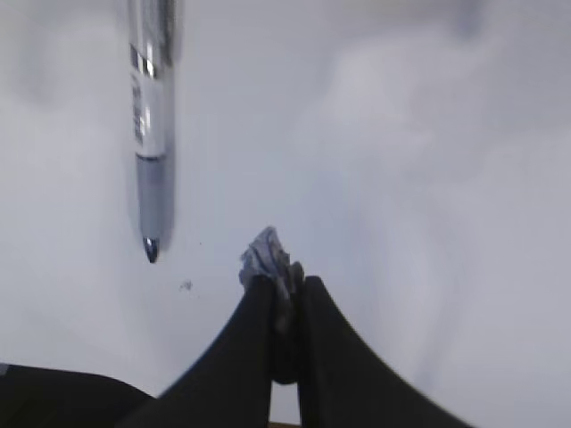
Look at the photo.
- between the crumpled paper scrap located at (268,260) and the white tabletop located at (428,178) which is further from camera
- the white tabletop
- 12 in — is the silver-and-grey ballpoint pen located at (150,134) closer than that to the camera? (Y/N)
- Y
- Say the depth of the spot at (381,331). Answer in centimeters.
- ~23.1 cm
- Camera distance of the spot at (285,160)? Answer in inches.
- ~7.4 in
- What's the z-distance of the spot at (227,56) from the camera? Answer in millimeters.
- ~167 mm
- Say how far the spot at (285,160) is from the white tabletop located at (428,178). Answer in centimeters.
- ~6.1 cm
